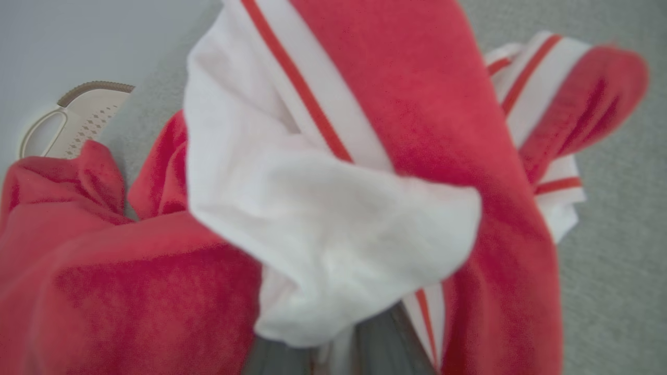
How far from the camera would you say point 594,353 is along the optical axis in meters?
0.084

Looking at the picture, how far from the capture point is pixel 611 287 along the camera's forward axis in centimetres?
8.9

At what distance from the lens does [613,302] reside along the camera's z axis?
0.287ft

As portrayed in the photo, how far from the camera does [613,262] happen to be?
9.1cm

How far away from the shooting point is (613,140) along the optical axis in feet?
0.346
